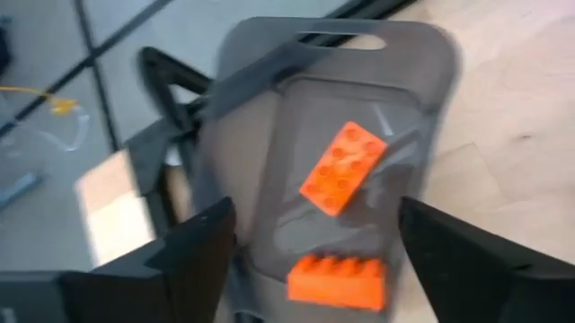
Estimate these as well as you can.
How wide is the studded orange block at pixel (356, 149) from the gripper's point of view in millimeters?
34
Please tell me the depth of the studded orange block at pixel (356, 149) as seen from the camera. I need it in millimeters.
203
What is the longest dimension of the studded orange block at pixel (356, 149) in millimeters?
64
